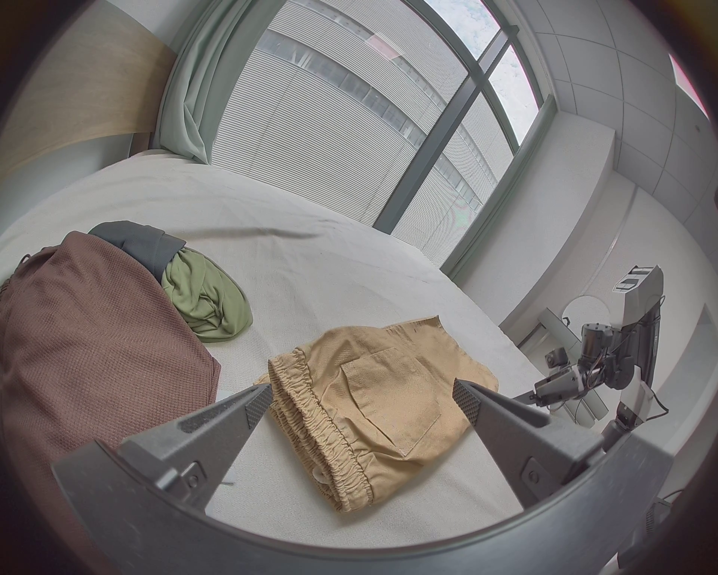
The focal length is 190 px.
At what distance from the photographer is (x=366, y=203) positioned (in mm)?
1374

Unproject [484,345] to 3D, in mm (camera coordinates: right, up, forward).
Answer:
(459, -210, 616)

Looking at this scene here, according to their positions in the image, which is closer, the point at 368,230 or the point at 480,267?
the point at 368,230

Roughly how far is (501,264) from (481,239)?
0.33 m

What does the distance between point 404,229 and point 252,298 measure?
1539 mm

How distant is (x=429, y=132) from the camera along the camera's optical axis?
1.19 metres

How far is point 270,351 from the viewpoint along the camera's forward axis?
223 millimetres

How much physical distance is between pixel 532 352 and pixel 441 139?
2.53 metres

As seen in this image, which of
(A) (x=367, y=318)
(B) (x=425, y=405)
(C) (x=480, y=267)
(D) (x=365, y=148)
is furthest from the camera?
(C) (x=480, y=267)

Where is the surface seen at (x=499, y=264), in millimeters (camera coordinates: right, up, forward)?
(1457, 240, 1738)

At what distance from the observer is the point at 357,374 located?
0.726 feet

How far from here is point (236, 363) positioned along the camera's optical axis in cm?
18.7

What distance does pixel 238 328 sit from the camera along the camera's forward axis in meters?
0.21

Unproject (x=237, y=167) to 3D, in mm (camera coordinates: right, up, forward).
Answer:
(-652, 646, 827)

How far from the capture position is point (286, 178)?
100.1 cm

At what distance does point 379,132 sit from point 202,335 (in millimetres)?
1426

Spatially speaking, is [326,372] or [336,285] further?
[336,285]

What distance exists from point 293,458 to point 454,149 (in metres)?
1.92

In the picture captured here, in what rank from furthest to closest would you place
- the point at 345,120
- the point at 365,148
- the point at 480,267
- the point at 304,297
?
the point at 480,267, the point at 365,148, the point at 345,120, the point at 304,297

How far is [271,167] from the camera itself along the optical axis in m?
0.92

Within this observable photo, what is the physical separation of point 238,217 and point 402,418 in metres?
0.54

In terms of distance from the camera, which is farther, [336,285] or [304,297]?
[336,285]

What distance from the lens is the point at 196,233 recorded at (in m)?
0.29
